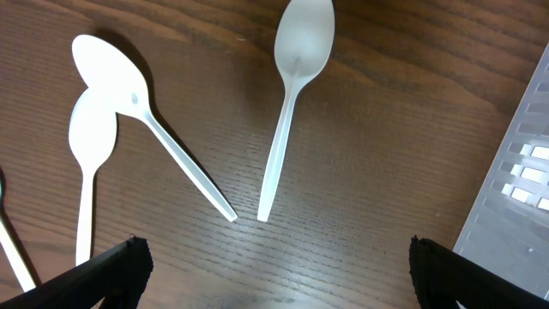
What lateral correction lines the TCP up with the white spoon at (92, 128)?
That's 14.1 centimeters left.
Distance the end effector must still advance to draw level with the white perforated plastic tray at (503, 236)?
6.4 centimeters forward.
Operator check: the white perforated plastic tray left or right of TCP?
For the white perforated plastic tray, it's right.
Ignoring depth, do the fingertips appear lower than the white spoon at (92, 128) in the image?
Yes.
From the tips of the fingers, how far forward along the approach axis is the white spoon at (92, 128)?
Close to 12.8 centimeters.
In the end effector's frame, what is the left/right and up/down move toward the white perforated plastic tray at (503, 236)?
It's 14.5 centimeters right and 5.1 centimeters down in the gripper's frame.
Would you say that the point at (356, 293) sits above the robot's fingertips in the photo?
No.
